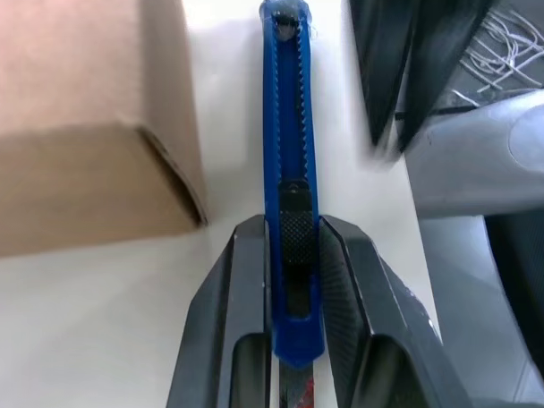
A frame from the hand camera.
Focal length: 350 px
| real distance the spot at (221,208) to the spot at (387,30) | 3 inches |
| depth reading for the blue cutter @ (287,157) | 4 inches |
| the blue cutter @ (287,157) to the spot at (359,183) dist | 1 inch |
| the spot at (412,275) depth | 4 inches |
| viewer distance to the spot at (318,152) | 5 inches |
